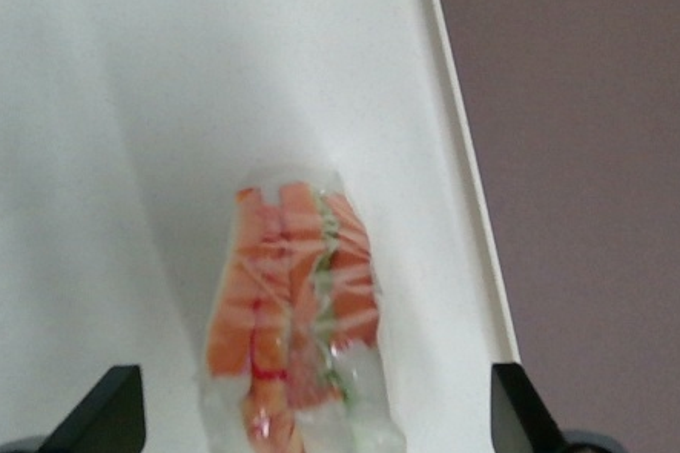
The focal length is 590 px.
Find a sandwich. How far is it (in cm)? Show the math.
Position in the image: (300, 335)
Endpoints: (205, 373), (376, 342)
Apparent span = √((376 − 205)² + (373 − 342)²) = 174 px
Actual span ≈ 5.2 cm
Depth = focal length × actual span / apparent span = 590 × 5.2 / 174 = 17.6 cm
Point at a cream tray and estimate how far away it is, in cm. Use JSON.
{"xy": [169, 28], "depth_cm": 24.8}
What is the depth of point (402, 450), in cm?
20.1
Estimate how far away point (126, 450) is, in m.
0.13
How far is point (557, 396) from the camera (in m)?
0.26
